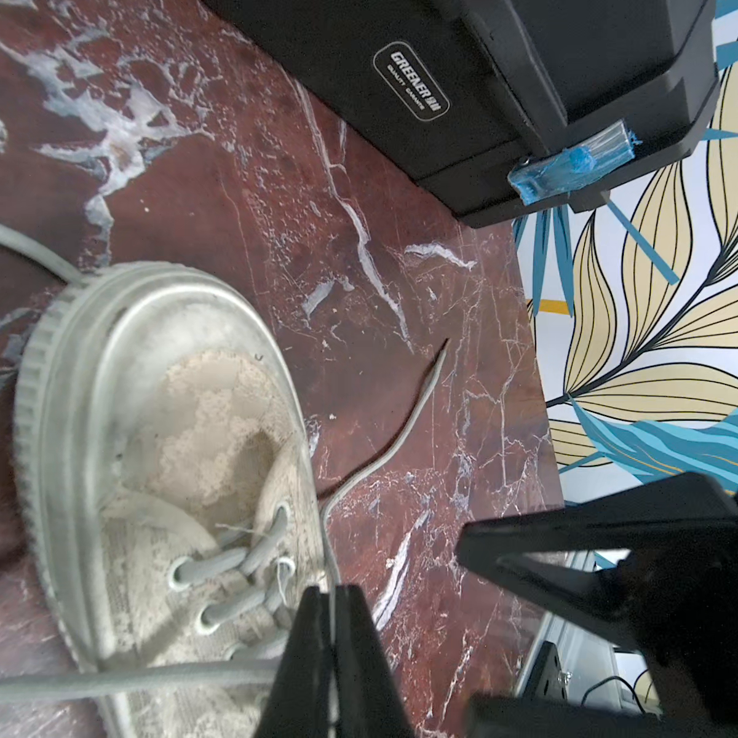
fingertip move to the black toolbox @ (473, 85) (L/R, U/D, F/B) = 8 centimetres right / 12 centimetres up / 21 centimetres forward
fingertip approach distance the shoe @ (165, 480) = 4 centimetres
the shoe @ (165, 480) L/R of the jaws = Left
